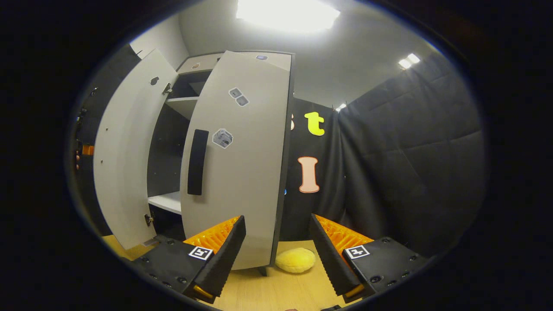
the spot at column 293, row 147 to the dark vertical handle @ column 197, row 161 depth separation:
71.8 centimeters
the spot at column 225, row 215 camera depth:
34.7 centimeters
the spot at column 393, row 159 camera range:
60.0 centimeters
the spot at column 332, row 168 camera distance:
106.3 centimeters
